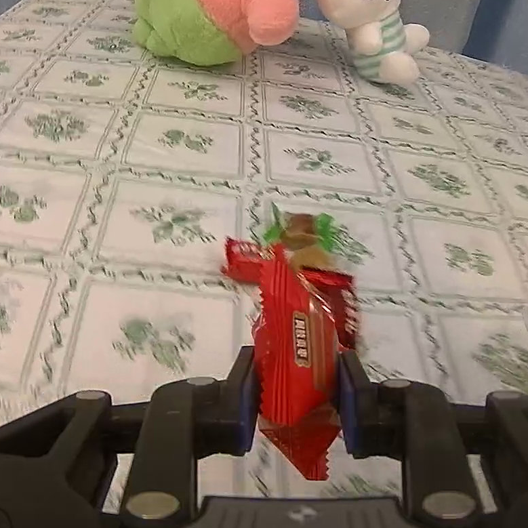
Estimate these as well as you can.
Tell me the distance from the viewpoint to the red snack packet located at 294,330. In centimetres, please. Roughly 13 cm.
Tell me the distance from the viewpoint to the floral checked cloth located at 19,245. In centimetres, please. Roughly 25 cm.
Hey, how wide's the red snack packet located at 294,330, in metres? Roughly 0.02 m.
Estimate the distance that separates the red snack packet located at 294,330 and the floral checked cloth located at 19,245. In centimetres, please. Roughly 20 cm.
